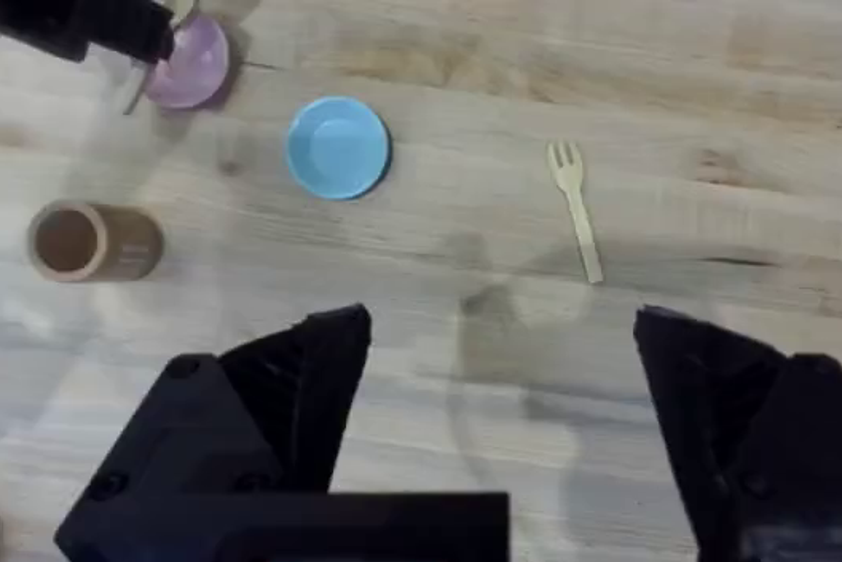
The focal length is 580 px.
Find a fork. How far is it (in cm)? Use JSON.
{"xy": [576, 203], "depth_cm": 45.7}
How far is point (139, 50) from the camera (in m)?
0.36
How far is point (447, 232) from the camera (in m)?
0.46
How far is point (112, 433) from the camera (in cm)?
46.3
